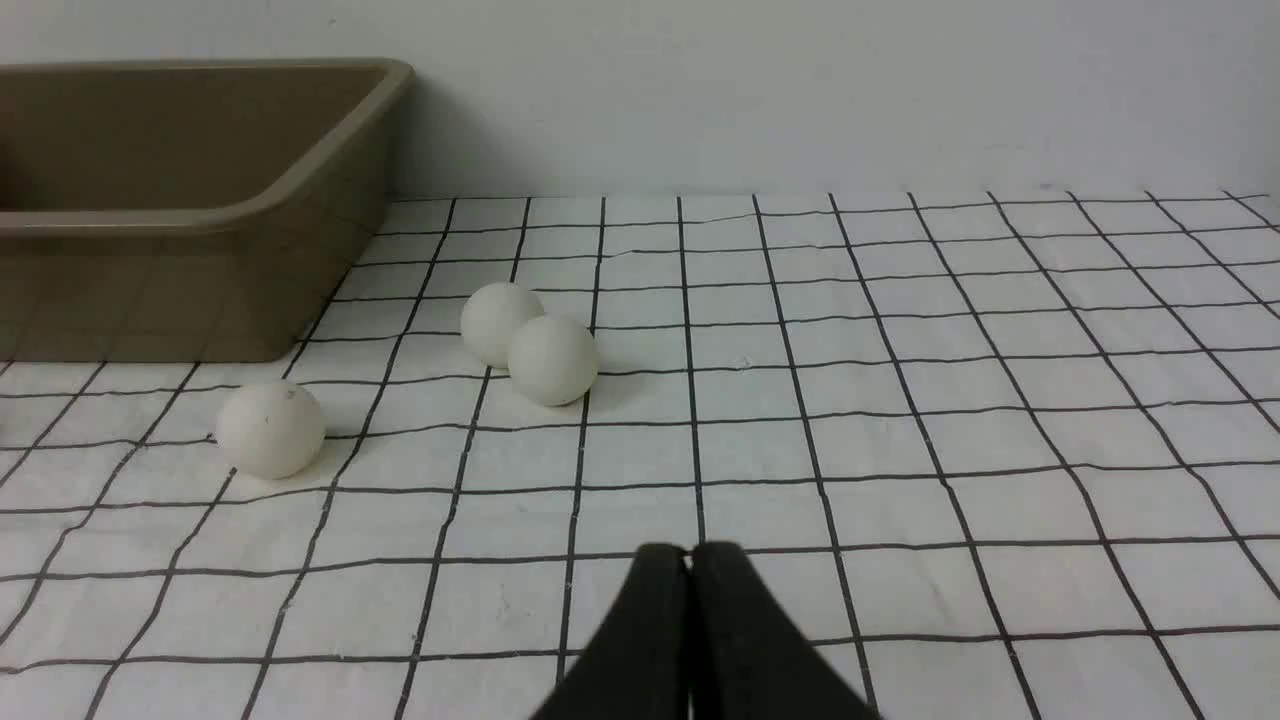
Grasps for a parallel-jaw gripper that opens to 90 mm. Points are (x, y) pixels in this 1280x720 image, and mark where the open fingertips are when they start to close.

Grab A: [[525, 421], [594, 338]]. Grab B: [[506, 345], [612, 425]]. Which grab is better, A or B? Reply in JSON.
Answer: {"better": "A", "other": "blocked"}

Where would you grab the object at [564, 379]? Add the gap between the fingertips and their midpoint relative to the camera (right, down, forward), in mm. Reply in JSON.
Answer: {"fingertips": [[505, 399], [606, 355]], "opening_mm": 54, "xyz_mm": [-47, 0, 414]}

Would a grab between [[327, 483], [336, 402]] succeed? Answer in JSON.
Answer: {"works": false, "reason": "slips"}

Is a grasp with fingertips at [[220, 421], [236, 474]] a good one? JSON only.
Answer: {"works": false, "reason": "slips"}

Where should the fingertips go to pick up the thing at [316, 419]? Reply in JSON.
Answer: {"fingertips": [[187, 480], [365, 423]]}

